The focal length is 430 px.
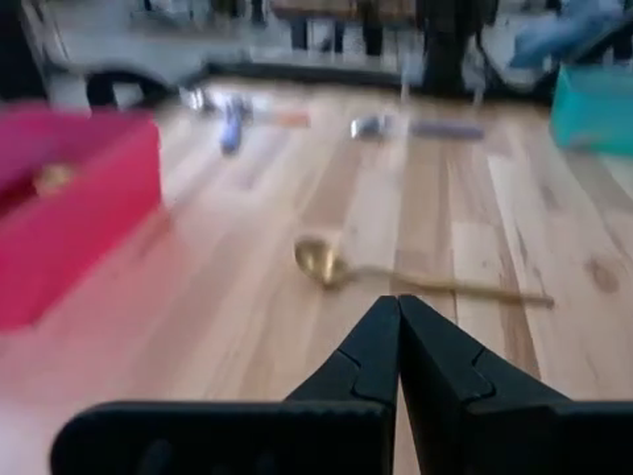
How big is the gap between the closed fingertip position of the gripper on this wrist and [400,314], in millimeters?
19

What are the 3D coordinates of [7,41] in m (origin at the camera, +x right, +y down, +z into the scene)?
(-1.916, -1.222, 2.876)

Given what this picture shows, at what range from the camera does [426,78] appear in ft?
2.004

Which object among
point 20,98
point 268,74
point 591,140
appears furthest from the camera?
point 20,98

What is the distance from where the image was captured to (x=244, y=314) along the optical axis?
0.864ft

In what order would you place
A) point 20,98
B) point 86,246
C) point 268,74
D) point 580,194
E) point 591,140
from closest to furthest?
1. point 86,246
2. point 580,194
3. point 591,140
4. point 268,74
5. point 20,98

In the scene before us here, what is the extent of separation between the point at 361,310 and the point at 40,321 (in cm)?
18.7

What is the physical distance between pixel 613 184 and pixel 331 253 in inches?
12.06

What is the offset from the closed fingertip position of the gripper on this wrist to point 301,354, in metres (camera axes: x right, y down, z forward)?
(-0.030, 0.044, 0.130)

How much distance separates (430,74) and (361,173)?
0.286 meters

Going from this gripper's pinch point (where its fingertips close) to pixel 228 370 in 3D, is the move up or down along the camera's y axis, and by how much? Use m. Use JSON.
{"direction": "down", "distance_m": 0.050}

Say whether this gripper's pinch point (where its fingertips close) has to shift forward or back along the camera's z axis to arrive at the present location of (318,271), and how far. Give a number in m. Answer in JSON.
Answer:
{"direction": "forward", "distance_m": 0.184}

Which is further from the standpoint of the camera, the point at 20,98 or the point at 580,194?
the point at 20,98

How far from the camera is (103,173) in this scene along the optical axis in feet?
0.950

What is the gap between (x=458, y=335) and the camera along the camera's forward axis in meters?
0.077

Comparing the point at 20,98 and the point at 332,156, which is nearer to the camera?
the point at 332,156

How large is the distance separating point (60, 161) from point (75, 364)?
220 mm

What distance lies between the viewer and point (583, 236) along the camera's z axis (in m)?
0.325

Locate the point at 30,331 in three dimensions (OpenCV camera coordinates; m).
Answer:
(-0.159, 0.053, 0.255)

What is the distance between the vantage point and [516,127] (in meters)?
0.518

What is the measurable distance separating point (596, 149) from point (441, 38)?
0.871 ft

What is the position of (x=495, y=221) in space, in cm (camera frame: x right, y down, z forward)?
(15.0, -1.4, 34.5)

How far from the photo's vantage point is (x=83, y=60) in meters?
3.693

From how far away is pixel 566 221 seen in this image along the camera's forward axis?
0.344m

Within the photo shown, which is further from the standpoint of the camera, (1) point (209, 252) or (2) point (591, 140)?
(2) point (591, 140)

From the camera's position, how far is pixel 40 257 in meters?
0.252

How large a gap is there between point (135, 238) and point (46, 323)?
0.291ft
